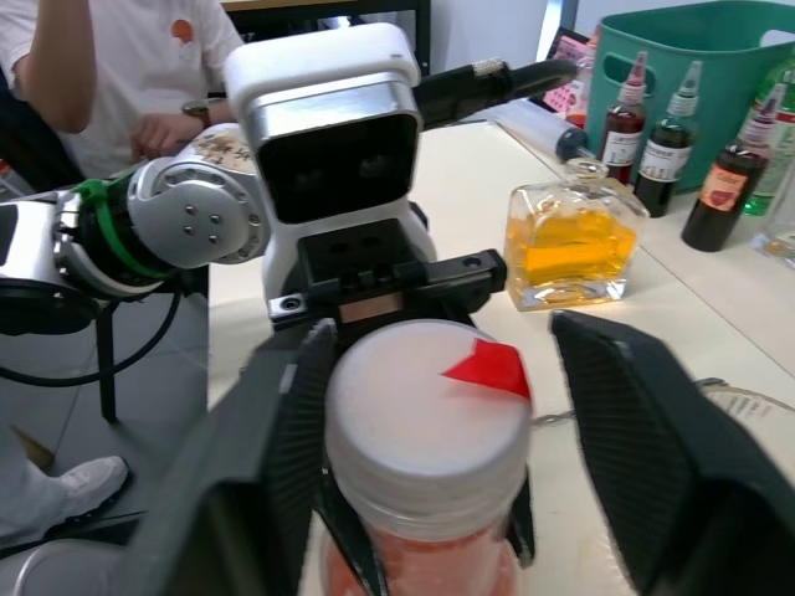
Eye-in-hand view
- Locate the square bottle and estimate the distance from the camera (cm). It may not be in the frame, in which case answer "absent".
- 572,248, 37.1 cm
